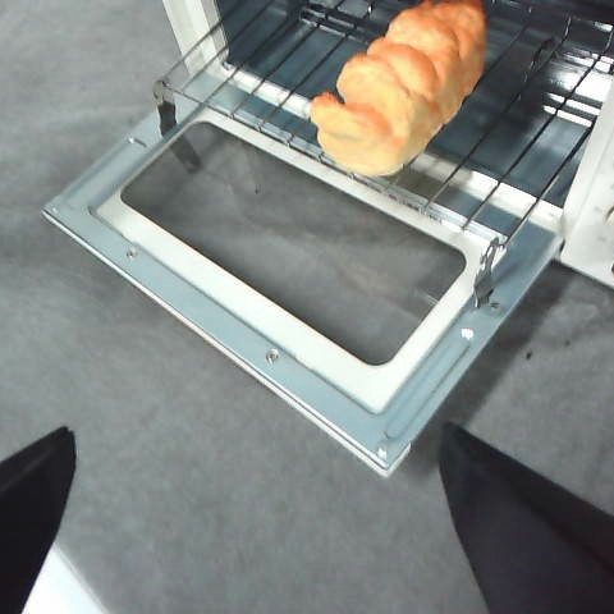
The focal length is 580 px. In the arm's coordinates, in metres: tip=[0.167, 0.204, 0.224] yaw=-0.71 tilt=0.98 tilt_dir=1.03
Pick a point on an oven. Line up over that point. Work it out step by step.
Oven: at (353, 288)
Spot straight below the gripper: (354, 589)
Gap right in the picture ≈ 0.015 m
Gap up in the picture ≈ 0.177 m
Picture right, in the arm's axes = (cos(yaw), sin(yaw)) = (cos(-0.71), sin(-0.71)) = (0.758, -0.652)
Picture up, in the arm's axes = (-sin(yaw), cos(yaw)) = (0.652, 0.758)
Move = gap right · picture right + gap up · picture up = 0.015 · (0.758, -0.652) + 0.177 · (0.652, 0.758) = (0.127, 0.124) m
Goal = tip + move = (0.167, 0.204) + (0.127, 0.124) = (0.294, 0.328) m
Length of the move = √(0.127² + 0.124²) = 0.177 m
Lined up before the move (within 0.02 m)? 0.177 ≥ 0.02, so no
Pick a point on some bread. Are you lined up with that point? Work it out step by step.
Bread: at (402, 88)
Spot straight below the gripper: (354, 589)
Gap right in the picture ≈ 0.055 m
Gap up in the picture ≈ 0.209 m
Picture right, in the arm's axes = (cos(yaw), sin(yaw)) = (cos(-0.71), sin(-0.71)) = (0.758, -0.652)
Picture up, in the arm's axes = (-sin(yaw), cos(yaw)) = (0.652, 0.758)
Move = gap right · picture right + gap up · picture up = 0.055 · (0.758, -0.652) + 0.209 · (0.652, 0.758) = (0.178, 0.123) m
Goal = tip + move = (0.167, 0.204) + (0.178, 0.123) = (0.345, 0.327) m
Length of the move = √(0.178² + 0.123²) = 0.216 m
Lined up (within 0.02 m)? 0.216 ≥ 0.02, so no
